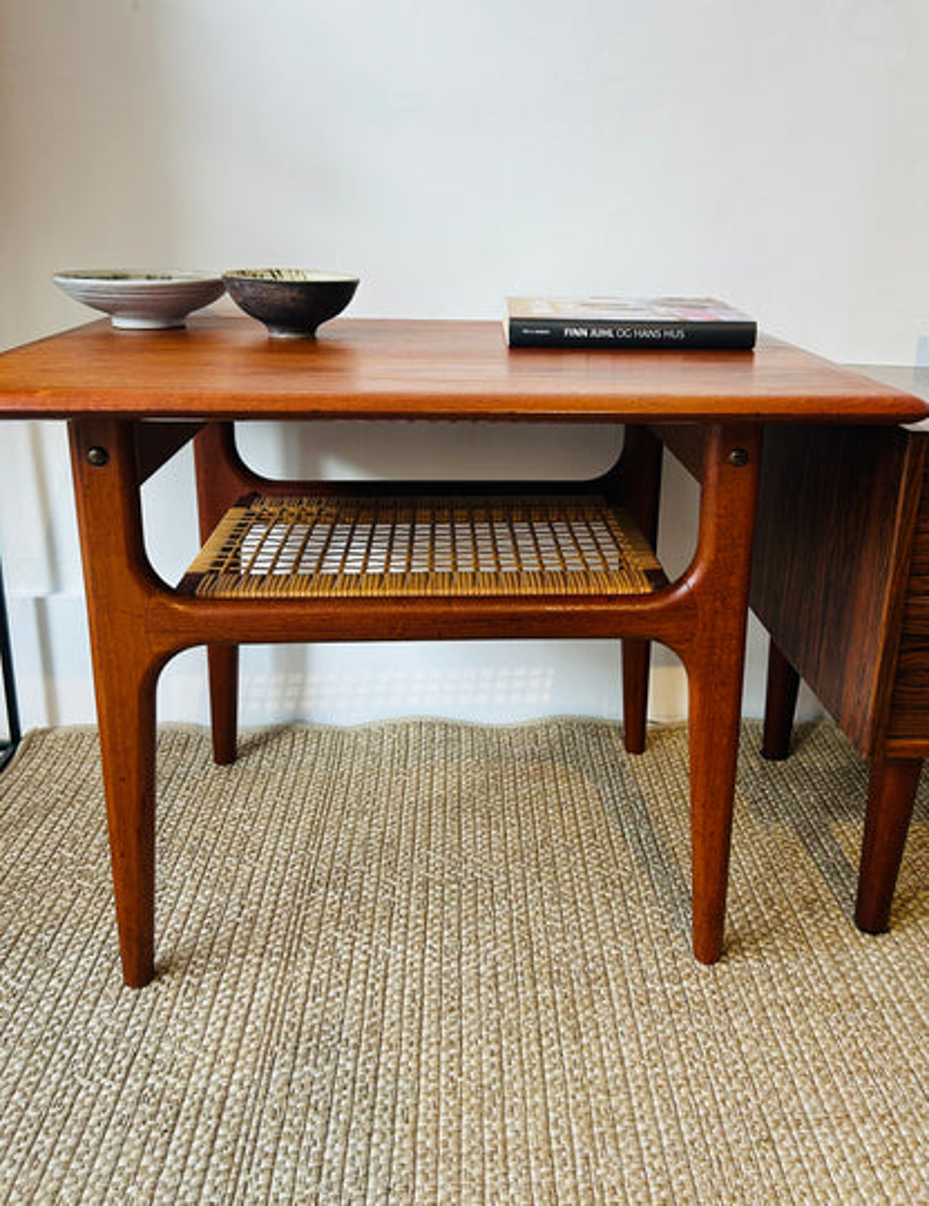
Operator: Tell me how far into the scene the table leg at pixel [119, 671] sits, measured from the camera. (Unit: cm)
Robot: I'd say 146.0 centimeters.
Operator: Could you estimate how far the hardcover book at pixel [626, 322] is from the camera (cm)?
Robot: It's 156.3 centimeters away.
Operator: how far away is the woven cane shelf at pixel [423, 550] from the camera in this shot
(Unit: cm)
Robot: It's 160.1 centimeters away.
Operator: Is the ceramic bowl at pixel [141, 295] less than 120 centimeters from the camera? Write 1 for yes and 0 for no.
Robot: 0
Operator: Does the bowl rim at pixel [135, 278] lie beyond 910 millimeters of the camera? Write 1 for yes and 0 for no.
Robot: 1
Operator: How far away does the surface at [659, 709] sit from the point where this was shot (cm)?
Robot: Around 207.1 centimeters.
